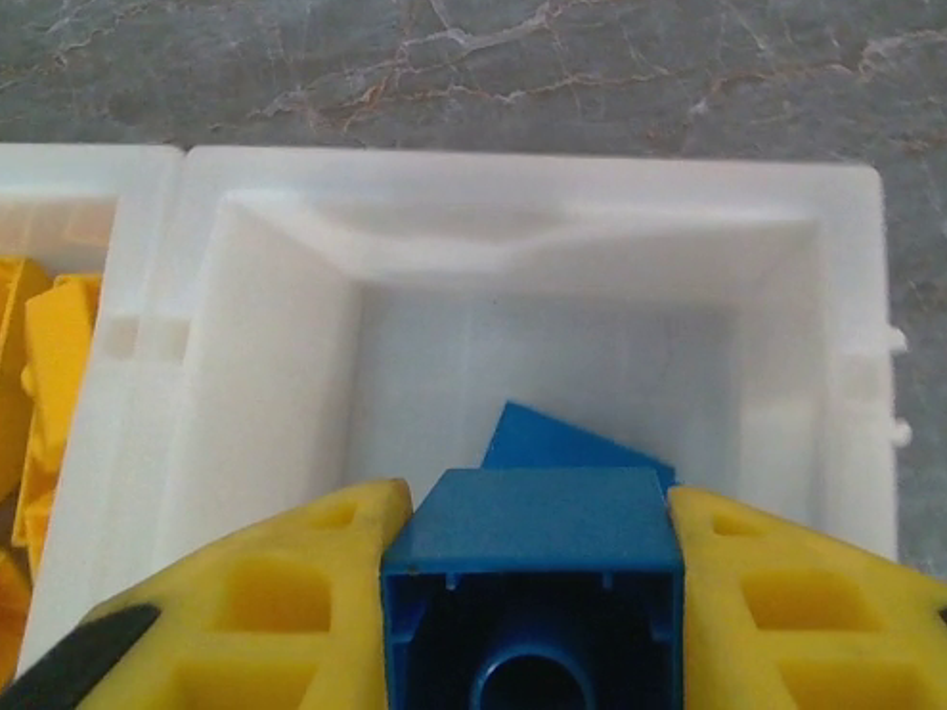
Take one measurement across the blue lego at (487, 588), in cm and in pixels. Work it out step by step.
True span ~ 2.9 cm
Endpoints: (383, 588), (682, 588)
Span in pixels = 682 - 383 = 299 px
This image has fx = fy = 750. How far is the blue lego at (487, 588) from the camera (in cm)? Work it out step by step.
Depth = focal length * true span / span in pixels = 750 * 2.9 / 299 = 7.3 cm
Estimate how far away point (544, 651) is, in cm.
7.2
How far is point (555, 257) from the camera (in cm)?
14.9
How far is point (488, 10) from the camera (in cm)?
22.6
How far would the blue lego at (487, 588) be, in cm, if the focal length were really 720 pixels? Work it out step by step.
Depth = focal length * true span / span in pixels = 720 * 2.9 / 299 = 7.0 cm
